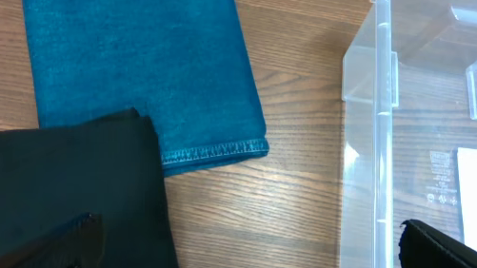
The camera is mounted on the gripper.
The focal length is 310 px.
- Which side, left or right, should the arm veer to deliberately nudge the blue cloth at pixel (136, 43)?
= left
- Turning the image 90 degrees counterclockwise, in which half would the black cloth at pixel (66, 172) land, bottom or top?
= bottom
